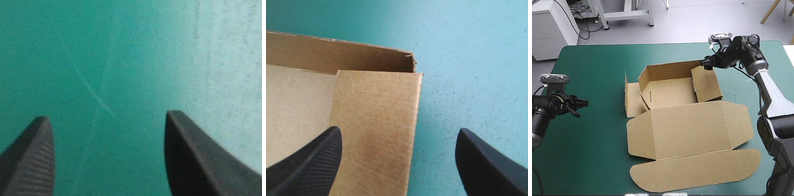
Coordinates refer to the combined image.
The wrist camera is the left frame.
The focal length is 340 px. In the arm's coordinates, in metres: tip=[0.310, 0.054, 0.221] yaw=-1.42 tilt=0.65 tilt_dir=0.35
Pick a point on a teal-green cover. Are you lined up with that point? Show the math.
Teal-green cover: at (253, 3)
Spot straight below the gripper: (135, 141)
Error right in the image ≈ 0.098 m
Error up in the image ≈ 0.103 m
Image right, in the arm's axes = (cos(yaw), sin(yaw)) = (cos(-1.42), sin(-1.42)) = (0.150, -0.989)
Image up, in the arm's axes = (-sin(yaw), cos(yaw)) = (0.989, 0.150)
Move = error right · image right + error up · image up = 0.098 · (0.150, -0.989) + 0.103 · (0.989, 0.150) = (0.117, -0.081) m
Goal = tip + move = (0.310, 0.054) + (0.117, -0.081) = (0.427, -0.027) m
Length of the move = √(0.117² + (-0.081)²) = 0.142 m
Lined up (within 0.02 m)? 0.142 ≥ 0.02, so no
